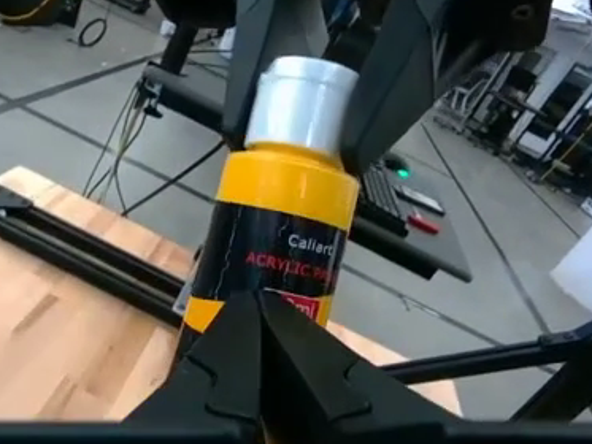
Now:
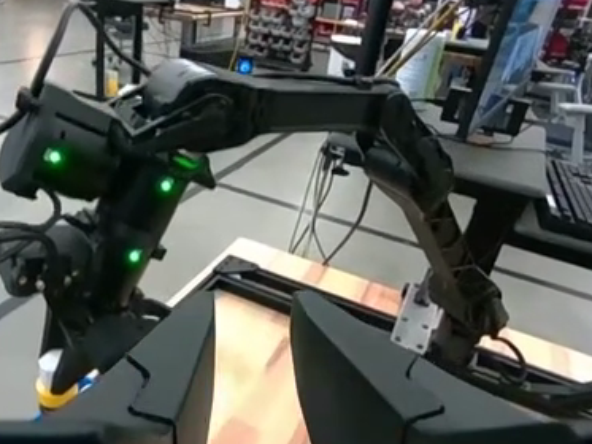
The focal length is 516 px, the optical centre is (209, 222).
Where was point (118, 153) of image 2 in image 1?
moved
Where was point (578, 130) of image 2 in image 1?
hidden
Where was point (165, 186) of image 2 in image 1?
moved
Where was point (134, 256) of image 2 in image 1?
moved
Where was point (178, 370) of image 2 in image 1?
on the gripper
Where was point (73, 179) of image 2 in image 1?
moved
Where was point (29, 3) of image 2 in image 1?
out of view
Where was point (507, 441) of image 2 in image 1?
on the gripper
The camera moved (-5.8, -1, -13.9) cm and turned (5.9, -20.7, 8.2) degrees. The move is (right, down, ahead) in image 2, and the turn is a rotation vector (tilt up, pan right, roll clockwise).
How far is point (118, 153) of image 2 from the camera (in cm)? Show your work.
Same point in image 1: it moved, so can't triangulate
Depth: about 35.4 cm
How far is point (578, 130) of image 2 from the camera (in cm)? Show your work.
Same point in image 1: hidden, so can't triangulate
Depth: about 258.7 cm
